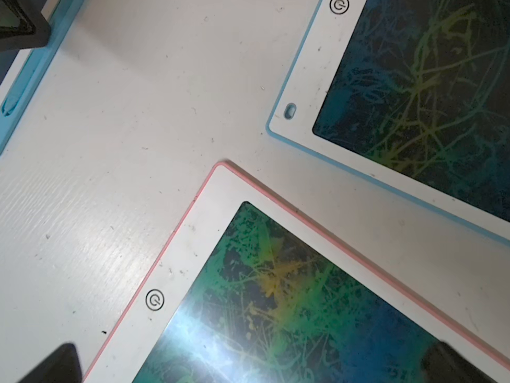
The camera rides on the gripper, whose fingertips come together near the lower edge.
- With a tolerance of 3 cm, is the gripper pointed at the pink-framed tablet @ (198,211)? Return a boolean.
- false
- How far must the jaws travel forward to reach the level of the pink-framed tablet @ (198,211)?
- Looks like 13.3 cm.
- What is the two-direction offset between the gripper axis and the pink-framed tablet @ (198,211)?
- Move the gripper 3.0 cm left and 4.0 cm down.
